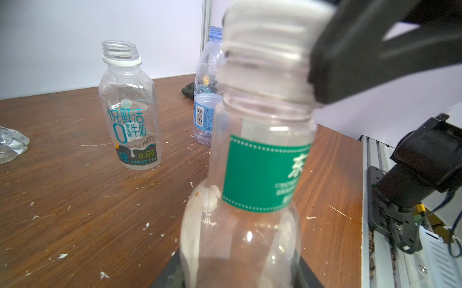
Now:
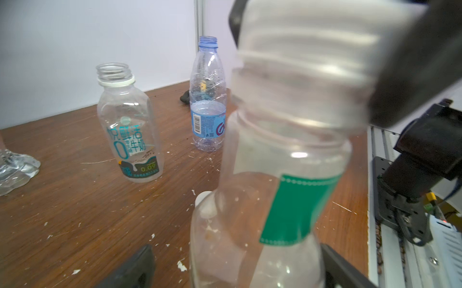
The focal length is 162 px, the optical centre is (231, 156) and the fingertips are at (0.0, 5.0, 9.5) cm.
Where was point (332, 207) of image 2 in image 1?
[328, 210]
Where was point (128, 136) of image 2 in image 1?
[129, 119]
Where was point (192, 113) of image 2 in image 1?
[195, 104]
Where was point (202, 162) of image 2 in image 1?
[201, 155]
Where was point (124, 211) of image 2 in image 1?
[118, 197]
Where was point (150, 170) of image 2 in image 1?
[148, 158]
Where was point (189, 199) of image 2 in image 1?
[187, 191]
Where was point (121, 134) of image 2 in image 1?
[122, 117]
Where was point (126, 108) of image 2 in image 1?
[129, 89]
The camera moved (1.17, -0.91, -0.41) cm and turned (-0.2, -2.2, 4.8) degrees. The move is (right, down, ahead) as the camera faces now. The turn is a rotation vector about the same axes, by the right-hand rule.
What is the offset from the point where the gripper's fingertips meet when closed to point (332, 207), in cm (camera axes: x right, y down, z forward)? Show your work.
Match in image 1: (328, 210)
Lens distortion: small
Without the rotation = (328, 210) rotated by (0.2, 2.2, -4.8) degrees = (341, 202)
Disparity in x = 341 - 332 = 9 px, too small to triangulate
Depth by eye ≈ 27.6 cm
Right of the camera ≈ 17.2 cm
Down from the camera ≈ 8.0 cm
Offset = (right, down, depth) - fingertips = (17.2, 8.0, 27.6) - (0.0, 5.0, 9.5) = (17.2, 3.0, 18.1) cm
Between the fingers? no
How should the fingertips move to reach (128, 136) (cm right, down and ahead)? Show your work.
Match in image 1: (129, 119)
Lens distortion: small
Without the rotation = (129, 119) rotated by (0.2, 2.2, -4.8) degrees = (135, 127)
Disparity in y = 127 - 136 = -9 px, too small to triangulate
Depth by eye ≈ 22.2 cm
Right of the camera = (x - centre x) · depth / focal length = (128 - 231) · 22.2 / 162 = -14.1 cm
Down from the camera = (y - centre y) · depth / focal length = (136 - 156) · 22.2 / 162 = -2.7 cm
Offset = (right, down, depth) - fingertips = (-14.1, -2.7, 22.2) - (0.0, 5.0, 9.5) = (-14.1, -7.7, 12.7) cm
Between the fingers? no
